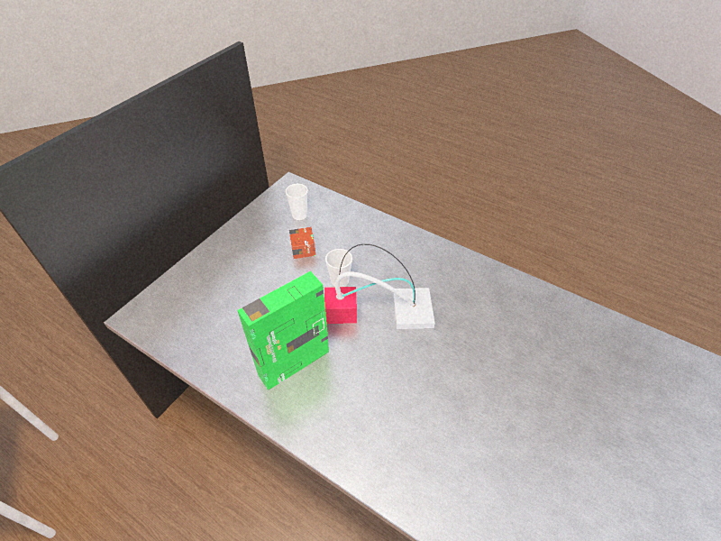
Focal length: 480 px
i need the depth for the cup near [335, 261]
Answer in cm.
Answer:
145cm
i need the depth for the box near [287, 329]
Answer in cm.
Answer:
111cm
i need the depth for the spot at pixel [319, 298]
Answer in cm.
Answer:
111cm
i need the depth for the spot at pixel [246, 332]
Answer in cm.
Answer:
107cm
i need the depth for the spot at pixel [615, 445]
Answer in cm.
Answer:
113cm
